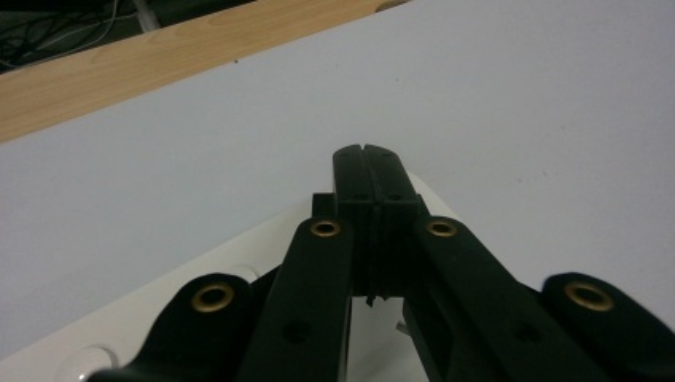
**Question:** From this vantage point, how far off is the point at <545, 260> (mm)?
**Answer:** Close to 143 mm.

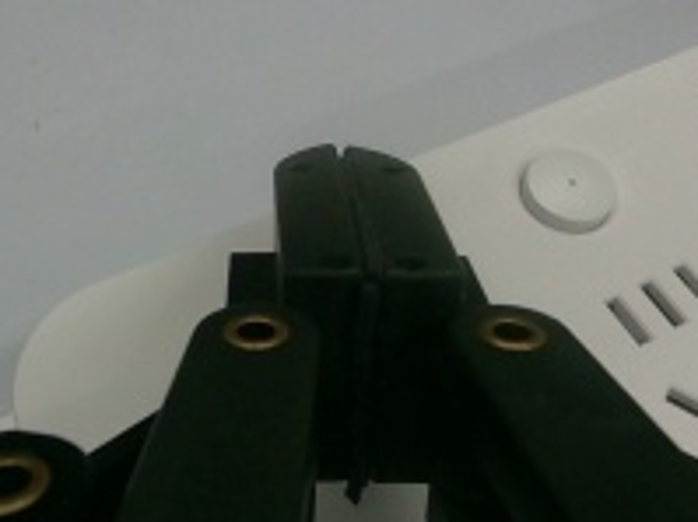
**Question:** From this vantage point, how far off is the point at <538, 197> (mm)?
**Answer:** Close to 124 mm.

